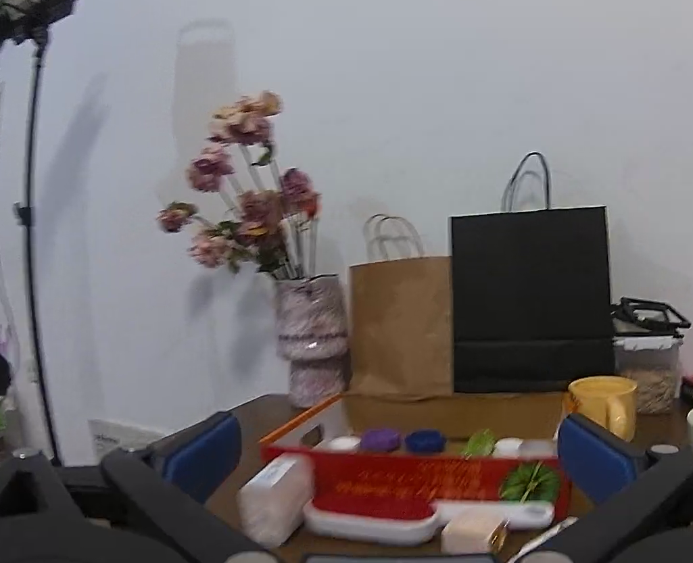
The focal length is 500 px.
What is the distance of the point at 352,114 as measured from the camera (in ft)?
3.200

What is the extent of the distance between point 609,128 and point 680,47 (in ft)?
0.724

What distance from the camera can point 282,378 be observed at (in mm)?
1086

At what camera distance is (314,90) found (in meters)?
1.011

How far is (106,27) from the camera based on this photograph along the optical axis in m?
1.346

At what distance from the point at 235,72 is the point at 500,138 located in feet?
2.116

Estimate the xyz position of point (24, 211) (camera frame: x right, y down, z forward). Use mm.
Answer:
(-726, -160, 953)

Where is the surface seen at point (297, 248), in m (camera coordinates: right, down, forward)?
(-0.087, -0.058, 0.889)

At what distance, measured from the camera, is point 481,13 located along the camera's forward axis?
2.774ft

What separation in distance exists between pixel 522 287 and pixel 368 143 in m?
0.423

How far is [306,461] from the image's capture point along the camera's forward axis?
1.628 ft

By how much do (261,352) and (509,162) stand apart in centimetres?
65.5

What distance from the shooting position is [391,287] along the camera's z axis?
0.897m

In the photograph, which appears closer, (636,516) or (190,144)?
(636,516)

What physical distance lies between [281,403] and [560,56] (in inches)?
33.15

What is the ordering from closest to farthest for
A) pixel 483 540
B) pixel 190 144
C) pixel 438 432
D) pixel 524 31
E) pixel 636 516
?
pixel 636 516 < pixel 483 540 < pixel 438 432 < pixel 524 31 < pixel 190 144

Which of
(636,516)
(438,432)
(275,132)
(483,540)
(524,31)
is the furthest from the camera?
(275,132)

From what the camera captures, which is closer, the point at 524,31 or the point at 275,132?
the point at 524,31

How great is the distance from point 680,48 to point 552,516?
810 millimetres

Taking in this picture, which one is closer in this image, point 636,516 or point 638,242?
point 636,516

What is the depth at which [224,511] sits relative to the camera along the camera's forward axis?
50.9 cm

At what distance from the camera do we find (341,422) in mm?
715

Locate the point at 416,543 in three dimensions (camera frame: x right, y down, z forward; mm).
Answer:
(59, 239, 413)
